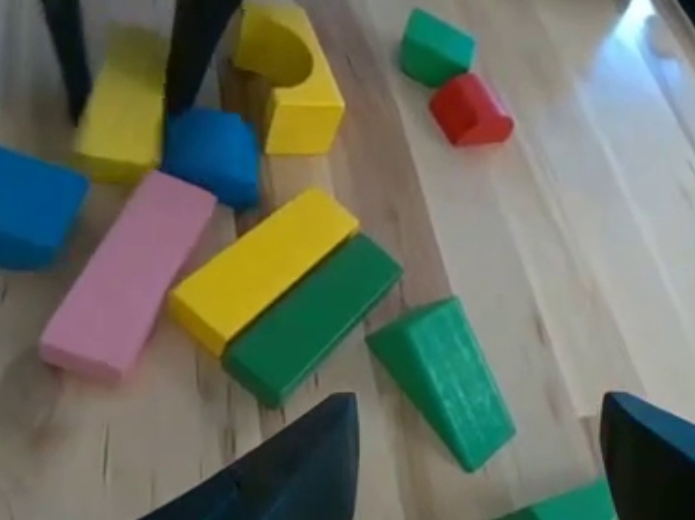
- What's the straight distance from the pink bar at (95, 334) over to the yellow bar at (236, 285)?
- 1.8 in or so.
- Teleop here, how wide is the yellow bar at (236, 285) so I can set the jaws?
- Approximately 1.0 in.
- What gripper opening do I need for the pink bar at (95, 334)?
- 1.0 in or so.
